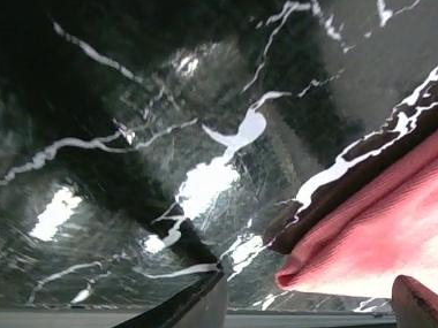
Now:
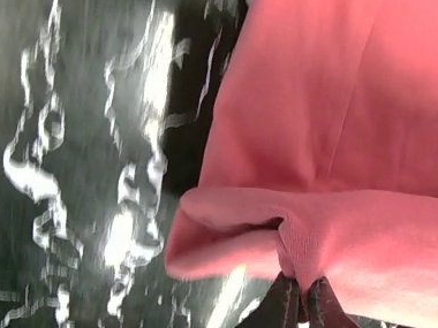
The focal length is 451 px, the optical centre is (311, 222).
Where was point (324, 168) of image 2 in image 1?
out of view
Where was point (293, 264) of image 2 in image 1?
moved
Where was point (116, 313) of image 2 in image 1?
[301, 203]
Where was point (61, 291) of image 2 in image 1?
[263, 103]
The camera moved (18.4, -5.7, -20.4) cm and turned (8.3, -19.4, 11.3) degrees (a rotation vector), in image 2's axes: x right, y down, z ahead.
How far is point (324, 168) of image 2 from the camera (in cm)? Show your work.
In image 1: out of view, so can't triangulate
Depth: about 27.7 cm
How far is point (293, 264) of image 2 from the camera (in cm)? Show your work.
In image 1: it moved, so can't triangulate
Depth: about 15.4 cm
